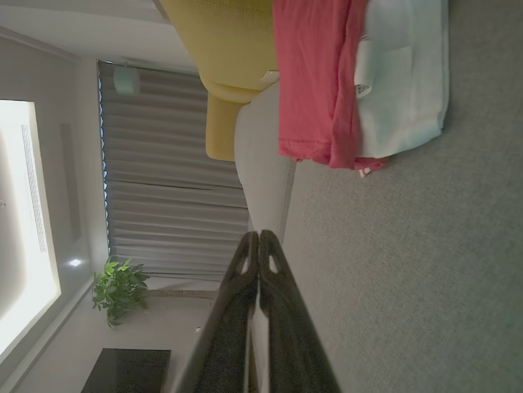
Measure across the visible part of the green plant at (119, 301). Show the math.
True span ≈ 75.3 cm
Opposite edges: (119, 324), (120, 265)
Span in pixels = sqrt((120 - 119)^2 + (324 - 265)^2) = 59 px
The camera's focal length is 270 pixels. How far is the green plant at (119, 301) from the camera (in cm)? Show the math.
Depth = focal length * true span / span in pixels = 270 * 75.3 / 59 = 344.6 cm
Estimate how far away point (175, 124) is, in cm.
361.7
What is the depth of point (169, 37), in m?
1.85
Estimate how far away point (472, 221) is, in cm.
12.7
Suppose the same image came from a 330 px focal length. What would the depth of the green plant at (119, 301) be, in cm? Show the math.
Depth = focal length * true span / span in pixels = 330 * 75.3 / 59 = 421.2 cm
